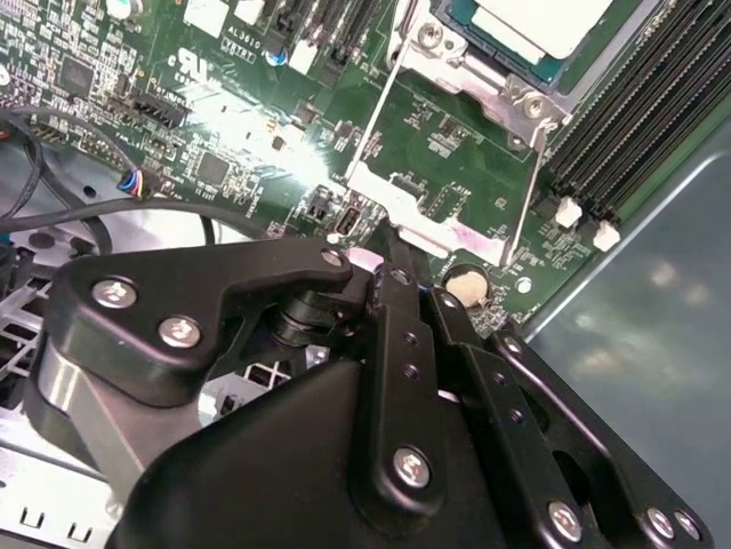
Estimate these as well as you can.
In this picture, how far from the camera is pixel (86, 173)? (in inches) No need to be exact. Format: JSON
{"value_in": 8}
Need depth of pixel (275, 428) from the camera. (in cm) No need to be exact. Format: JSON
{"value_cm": 7}
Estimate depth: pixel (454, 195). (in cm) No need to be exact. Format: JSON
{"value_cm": 19}
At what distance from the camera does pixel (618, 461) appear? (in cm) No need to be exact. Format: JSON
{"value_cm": 9}
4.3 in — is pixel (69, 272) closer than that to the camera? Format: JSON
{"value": true}
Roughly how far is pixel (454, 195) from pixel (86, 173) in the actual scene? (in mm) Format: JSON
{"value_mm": 166}
